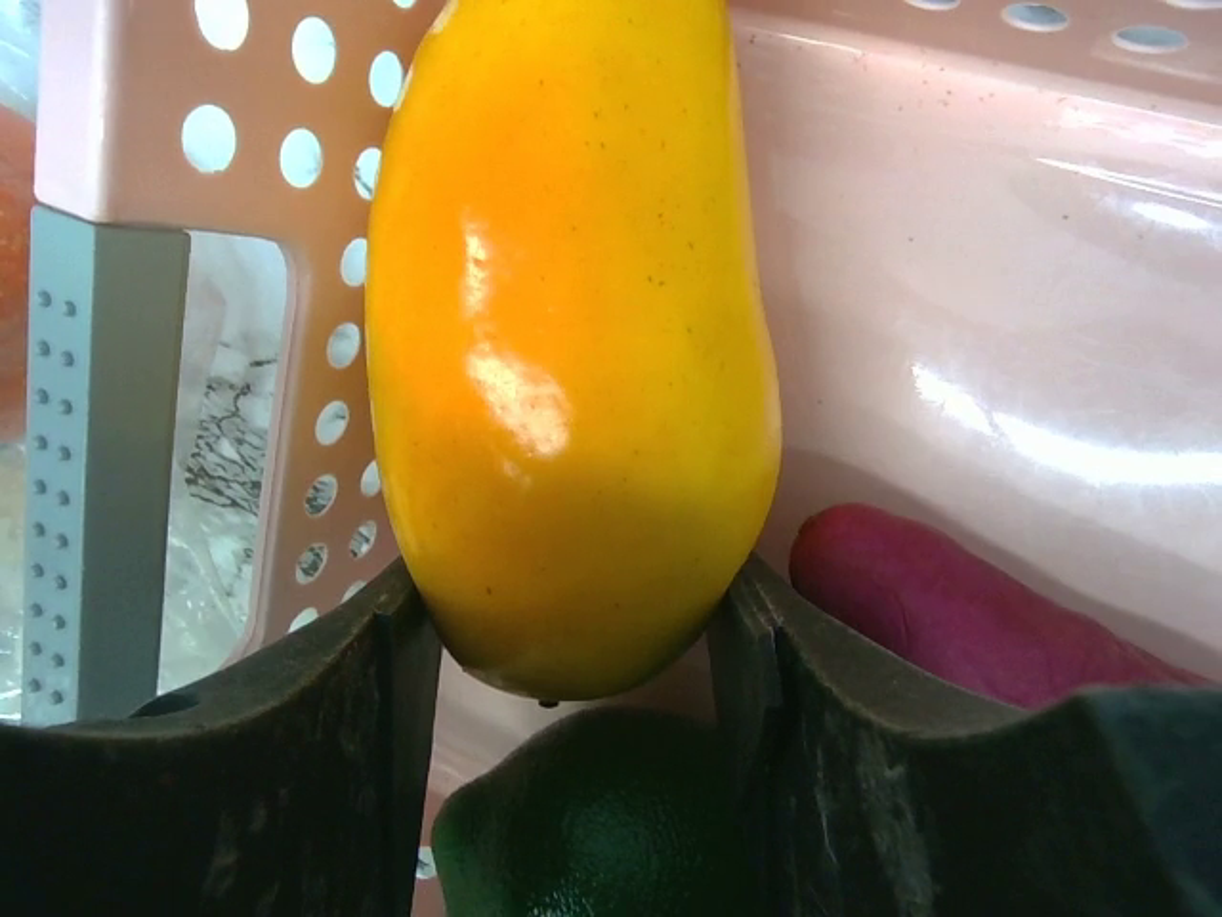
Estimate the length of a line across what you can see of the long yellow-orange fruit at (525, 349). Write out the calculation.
Physical span ~ 5.7 cm
Opposite edges: (366, 365), (765, 325)
Span in pixels = sqrt((765 - 366)**2 + (365 - 325)**2) = 401 px
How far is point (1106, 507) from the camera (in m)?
0.134
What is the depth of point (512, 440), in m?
0.096
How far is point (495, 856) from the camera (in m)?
0.126
